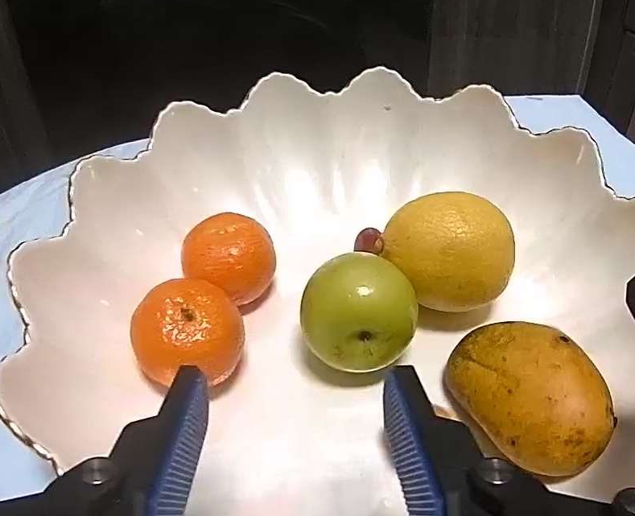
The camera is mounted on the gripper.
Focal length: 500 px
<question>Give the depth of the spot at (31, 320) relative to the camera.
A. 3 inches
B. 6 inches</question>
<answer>B</answer>
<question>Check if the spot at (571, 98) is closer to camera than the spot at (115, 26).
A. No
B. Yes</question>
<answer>B</answer>
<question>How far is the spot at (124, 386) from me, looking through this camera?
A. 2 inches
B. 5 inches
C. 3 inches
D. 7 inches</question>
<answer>D</answer>
